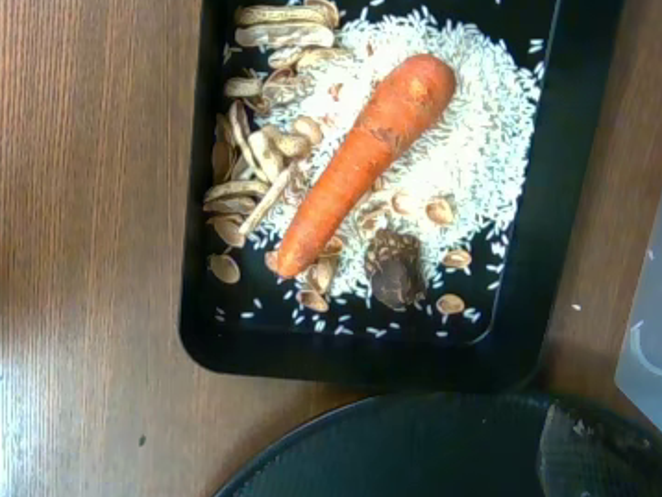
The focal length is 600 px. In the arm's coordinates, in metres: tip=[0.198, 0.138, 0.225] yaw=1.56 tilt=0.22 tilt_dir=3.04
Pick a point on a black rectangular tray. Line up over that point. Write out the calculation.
Black rectangular tray: at (404, 344)
Spot straight below the gripper: (245, 187)
Offset right in the picture ≈ 0.093 m
Offset up in the picture ≈ -0.092 m
Picture right, in the arm's axes = (cos(yaw), sin(yaw)) = (cos(1.56), sin(1.56)) = (0.011, 1.000)
Picture up, in the arm's axes = (-sin(yaw), cos(yaw)) = (-1.000, 0.011)
Move = offset right × picture right + offset up × picture up = 0.093 × (0.011, 1.000) + (-0.092) × (-1.000, 0.011) = (0.093, 0.092) m
New position = tip + move = (0.198, 0.138) + (0.093, 0.092) = (0.291, 0.230) m
Distance to move = √(0.093² + 0.092²) = 0.131 m
Lined up already (within 0.02 m)? 0.131 ≥ 0.02, so no
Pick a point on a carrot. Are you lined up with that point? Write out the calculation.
Carrot: at (355, 159)
Spot straight below the gripper: (245, 187)
Offset right in the picture ≈ 0.054 m
Offset up in the picture ≈ 0.019 m
Picture right, in the arm's axes = (cos(yaw), sin(yaw)) = (cos(1.56), sin(1.56)) = (0.011, 1.000)
Picture up, in the arm's axes = (-sin(yaw), cos(yaw)) = (-1.000, 0.011)
Move = offset right × picture right + offset up × picture up = 0.054 × (0.011, 1.000) + 0.019 × (-1.000, 0.011) = (-0.018, 0.054) m
New position = tip + move = (0.198, 0.138) + (-0.018, 0.054) = (0.180, 0.192) m
Distance to move = √((-0.018)² + 0.054²) = 0.057 m
Lined up (within 0.02 m)? 0.057 ≥ 0.02, so no
